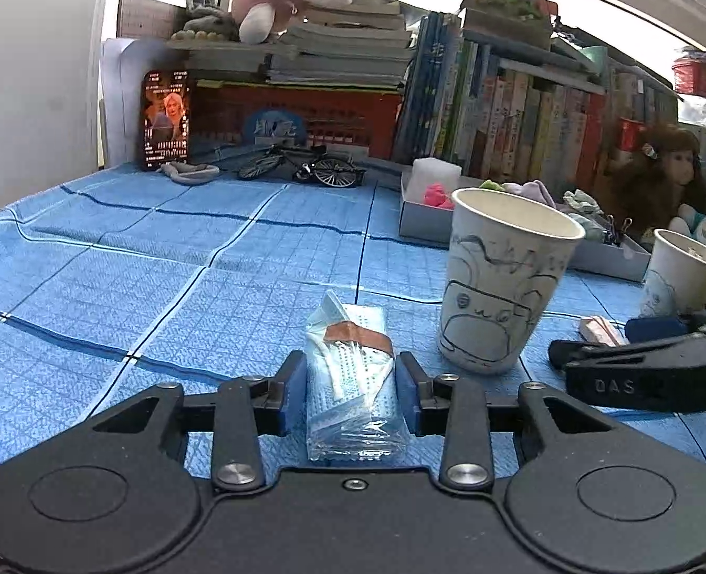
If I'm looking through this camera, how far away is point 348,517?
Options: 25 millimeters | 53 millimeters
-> 53 millimeters
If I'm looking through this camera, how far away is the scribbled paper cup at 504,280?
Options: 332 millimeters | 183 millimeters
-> 183 millimeters
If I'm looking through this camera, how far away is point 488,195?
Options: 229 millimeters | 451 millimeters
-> 229 millimeters
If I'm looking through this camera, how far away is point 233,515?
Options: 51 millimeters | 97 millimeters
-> 51 millimeters
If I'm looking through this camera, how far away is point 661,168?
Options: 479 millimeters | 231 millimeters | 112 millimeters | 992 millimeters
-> 479 millimeters
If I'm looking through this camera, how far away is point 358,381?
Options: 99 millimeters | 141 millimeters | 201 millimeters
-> 141 millimeters
